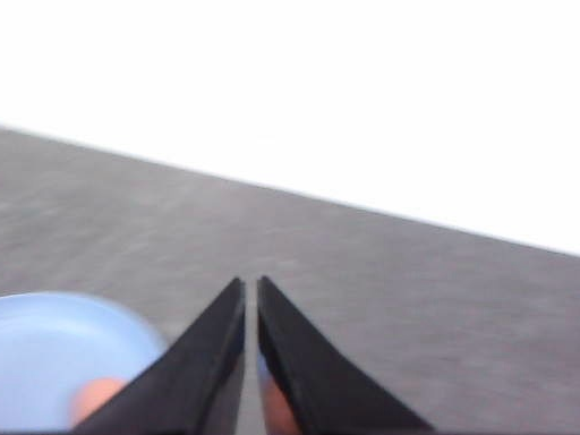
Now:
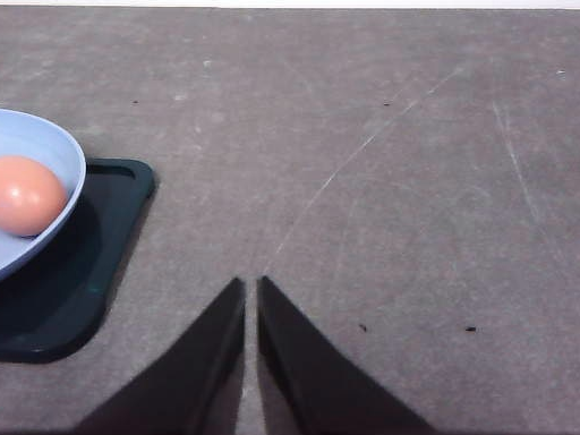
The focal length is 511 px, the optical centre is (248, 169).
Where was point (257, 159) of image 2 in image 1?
hidden
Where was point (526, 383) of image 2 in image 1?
out of view
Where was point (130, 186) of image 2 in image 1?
hidden
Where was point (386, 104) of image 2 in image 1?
[454, 359]
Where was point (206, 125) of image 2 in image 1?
hidden
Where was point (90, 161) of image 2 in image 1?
hidden
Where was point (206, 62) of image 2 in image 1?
[288, 263]
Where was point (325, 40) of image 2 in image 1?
[400, 258]
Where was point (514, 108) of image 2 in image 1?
[579, 394]
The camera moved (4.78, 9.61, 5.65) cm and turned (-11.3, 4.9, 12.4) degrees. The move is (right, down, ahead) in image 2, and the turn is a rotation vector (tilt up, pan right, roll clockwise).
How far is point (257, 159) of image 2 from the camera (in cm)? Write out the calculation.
In image 1: hidden, so can't triangulate
Estimated depth ≈ 38.1 cm
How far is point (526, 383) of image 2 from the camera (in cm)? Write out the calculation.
In image 1: out of view, so can't triangulate
Estimated depth ≈ 22.9 cm
